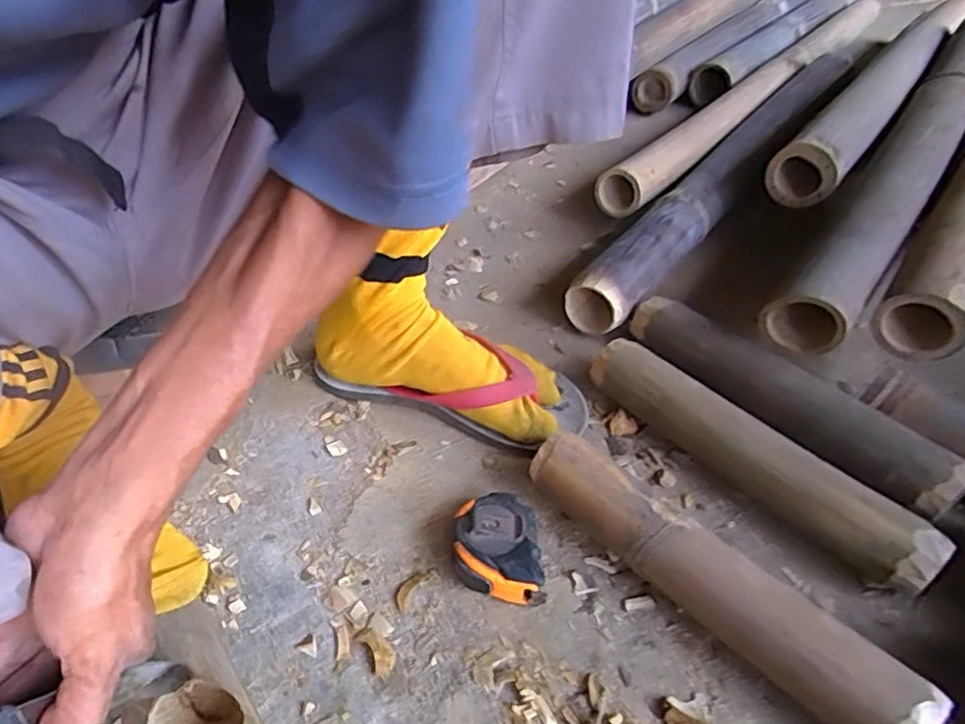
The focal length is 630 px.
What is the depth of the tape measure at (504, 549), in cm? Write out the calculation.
Endpoints: (502, 492), (502, 602)
Actual span ≈ 7.5 cm
Span in the image = 602 − 492 = 110 px
Depth = focal length × actual span ÷ span in the image = 630 × 7.5 ÷ 110 = 43.0 cm
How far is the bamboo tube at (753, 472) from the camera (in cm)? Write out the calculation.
Endpoints: (593, 362), (939, 575)
Actual span ≈ 29.6 cm
Span in the image = √((939 − 593)² + (575 − 362)²) = 406 px
Depth = focal length × actual span ÷ span in the image = 630 × 29.6 ÷ 406 = 45.9 cm
